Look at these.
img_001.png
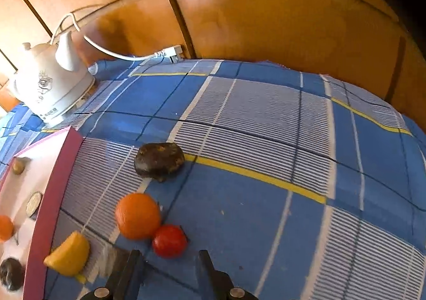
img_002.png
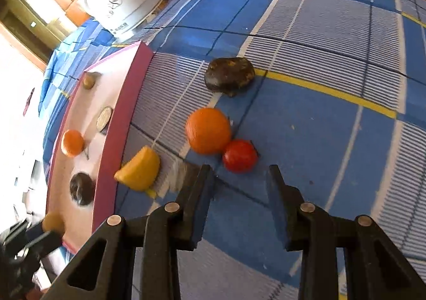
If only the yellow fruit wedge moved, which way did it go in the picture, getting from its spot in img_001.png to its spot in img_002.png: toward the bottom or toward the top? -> Toward the top
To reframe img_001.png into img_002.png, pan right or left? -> Left
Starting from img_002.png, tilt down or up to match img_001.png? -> Up
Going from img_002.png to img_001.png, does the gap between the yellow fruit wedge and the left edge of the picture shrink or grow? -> Shrink
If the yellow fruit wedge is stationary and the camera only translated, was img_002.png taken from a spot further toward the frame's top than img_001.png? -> No
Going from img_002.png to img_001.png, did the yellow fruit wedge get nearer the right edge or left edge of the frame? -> Left edge
